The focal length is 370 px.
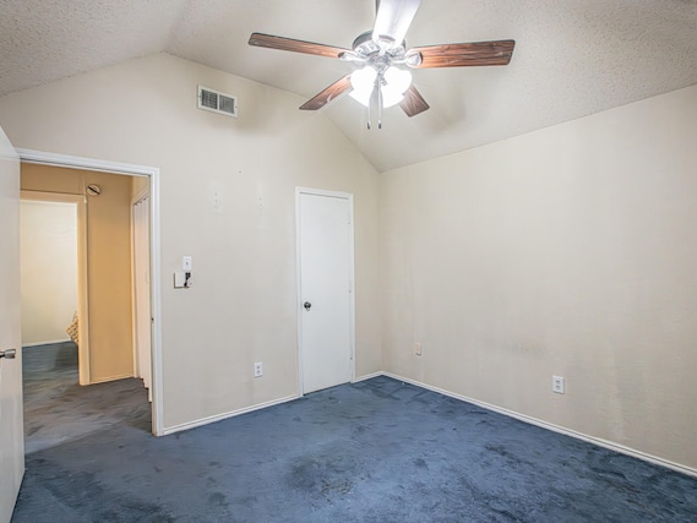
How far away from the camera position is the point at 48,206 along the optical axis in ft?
21.1

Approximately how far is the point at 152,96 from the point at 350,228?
2.16 m

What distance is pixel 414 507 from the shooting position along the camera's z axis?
2.00m

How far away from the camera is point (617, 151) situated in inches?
100

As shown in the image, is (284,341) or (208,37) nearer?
(208,37)

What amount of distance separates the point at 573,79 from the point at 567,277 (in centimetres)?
138

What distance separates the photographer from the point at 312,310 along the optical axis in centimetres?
378

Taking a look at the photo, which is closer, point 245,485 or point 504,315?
point 245,485

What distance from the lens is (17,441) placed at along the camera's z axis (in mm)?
2146

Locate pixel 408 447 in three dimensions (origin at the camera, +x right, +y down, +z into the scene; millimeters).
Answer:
(426, 1324, 2647)

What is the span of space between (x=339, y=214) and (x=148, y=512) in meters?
2.89

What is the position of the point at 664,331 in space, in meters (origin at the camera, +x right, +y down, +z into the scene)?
(2.01, 0.44, 2.36)

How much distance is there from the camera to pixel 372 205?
169 inches

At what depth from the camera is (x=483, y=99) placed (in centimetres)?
285

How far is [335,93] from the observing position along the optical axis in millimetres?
2364

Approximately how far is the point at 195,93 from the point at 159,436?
270 cm

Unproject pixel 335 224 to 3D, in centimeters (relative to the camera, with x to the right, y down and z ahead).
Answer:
(-14, -39, 396)

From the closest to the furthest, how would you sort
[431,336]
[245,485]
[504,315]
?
[245,485]
[504,315]
[431,336]

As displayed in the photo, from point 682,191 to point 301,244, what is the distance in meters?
2.90

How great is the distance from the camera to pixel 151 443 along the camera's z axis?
2.73 metres

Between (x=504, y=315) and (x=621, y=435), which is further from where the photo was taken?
(x=504, y=315)

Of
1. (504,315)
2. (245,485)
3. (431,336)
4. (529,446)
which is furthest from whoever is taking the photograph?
(431,336)

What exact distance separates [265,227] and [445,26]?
82.9 inches
